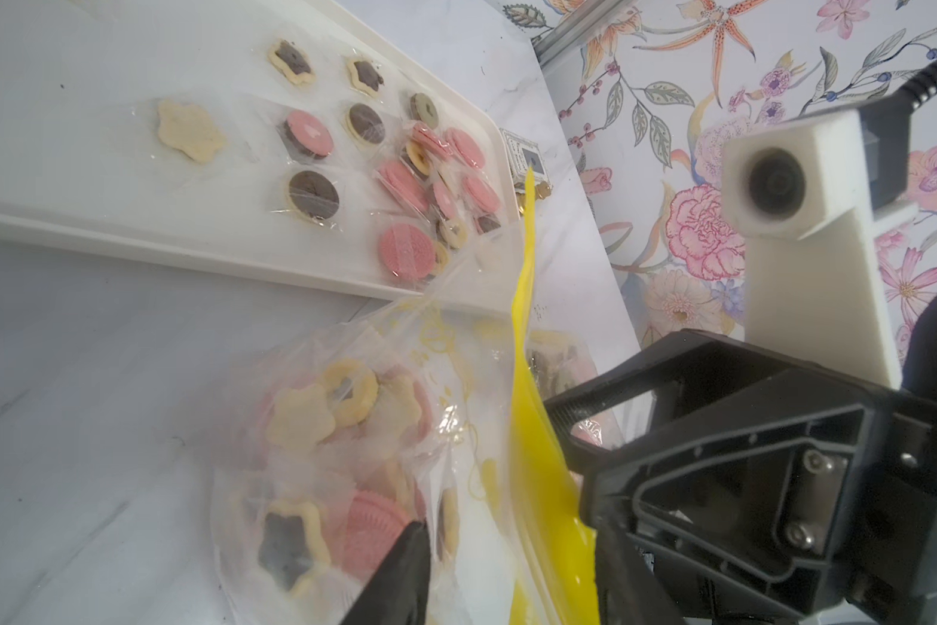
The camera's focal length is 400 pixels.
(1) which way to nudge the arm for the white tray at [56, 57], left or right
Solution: left
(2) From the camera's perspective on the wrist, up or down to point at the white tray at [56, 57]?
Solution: up
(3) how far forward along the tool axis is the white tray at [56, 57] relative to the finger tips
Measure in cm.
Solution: 15.0
